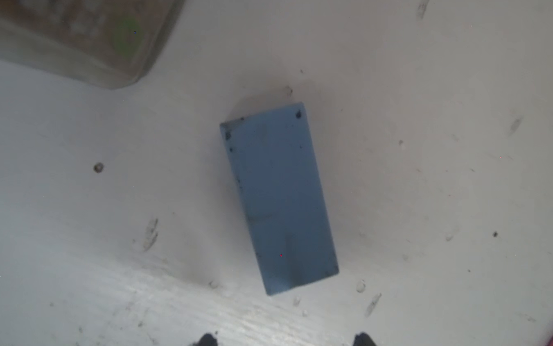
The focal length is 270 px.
Prompt: Taking depth into account, what's the distance between point (229, 29) and point (281, 24)? Round it.
Response: approximately 0.02 m

Prompt: Taking depth into account, what's the distance between point (112, 320) and point (23, 212)? Round it.
Response: approximately 0.05 m

Prompt: Taking depth into account, what's the distance between point (273, 211) and point (326, 225)? Round it.
Response: approximately 0.02 m

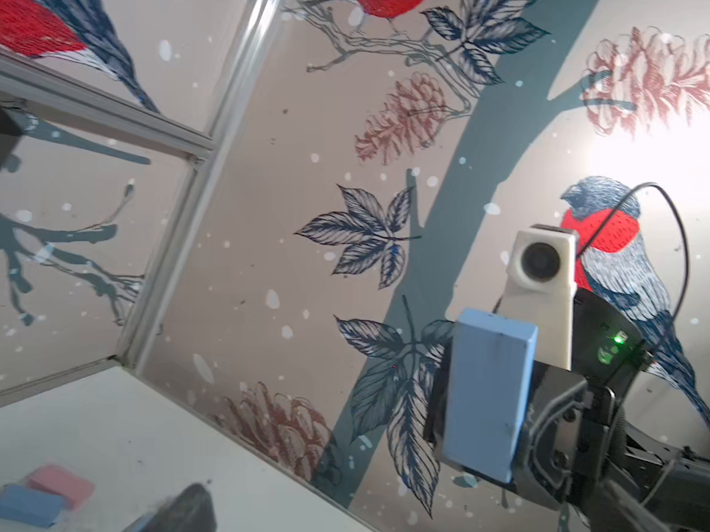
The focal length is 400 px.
Prompt: Taking depth into account, what's the distance between point (638, 370) and point (131, 432)? Round it.
Response: approximately 0.69 m

Prompt: Taking depth into account, what's the distance between point (269, 300) and point (625, 522)? Round it.
Response: approximately 0.71 m

Prompt: Taking depth into account, what's the distance between point (38, 426) and point (542, 276)? Round it.
Response: approximately 0.69 m

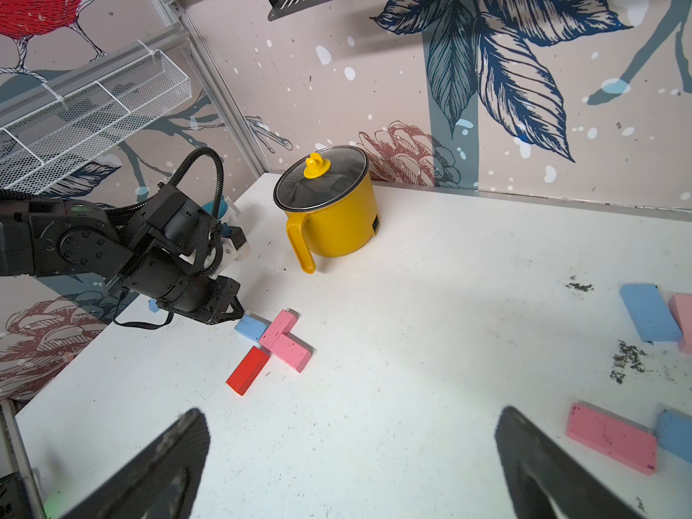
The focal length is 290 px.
Prompt: Taking depth into account, what's the distance between point (658, 339) and point (526, 240)? Round it.
Response: approximately 0.18 m

Prompt: Taking depth into account, what's the distance between point (117, 411) and point (674, 115)? Round it.
Response: approximately 0.88 m

Prompt: Taking depth into account, what's the distance between point (543, 274) and point (366, 261)? Round it.
Response: approximately 0.26 m

